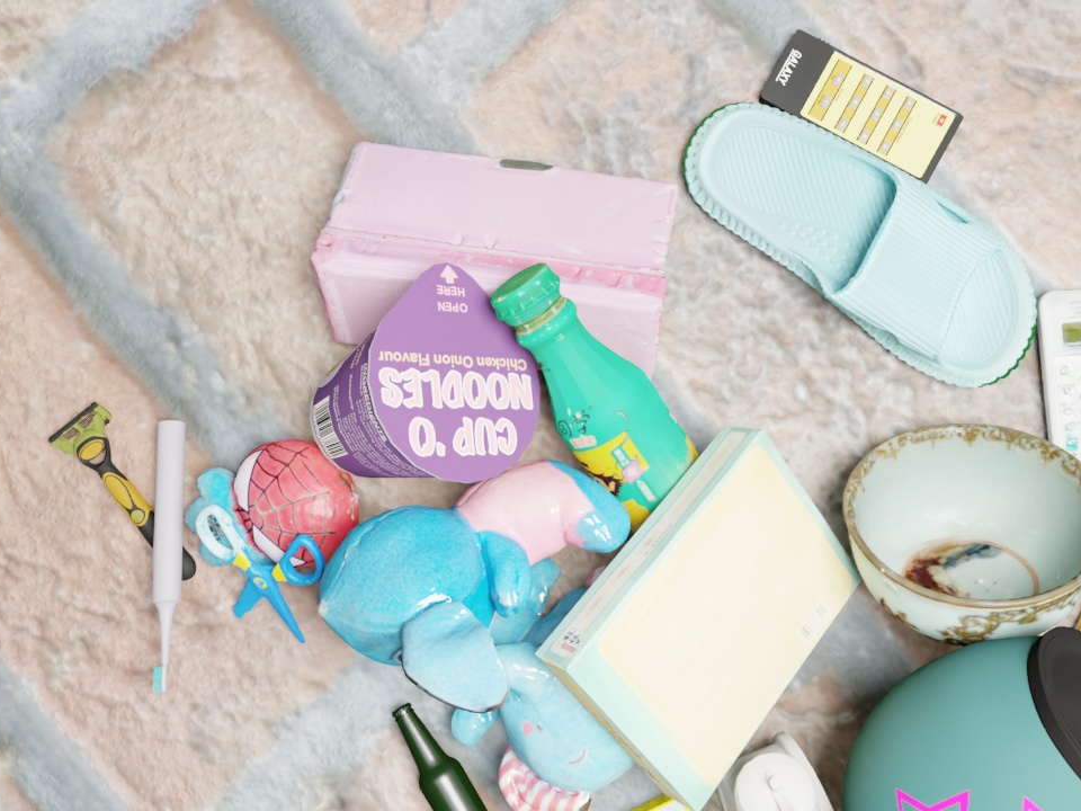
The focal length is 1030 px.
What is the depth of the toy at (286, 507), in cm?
71.6
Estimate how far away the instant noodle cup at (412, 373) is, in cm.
67.2
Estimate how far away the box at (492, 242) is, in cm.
71.8
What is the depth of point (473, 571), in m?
0.58
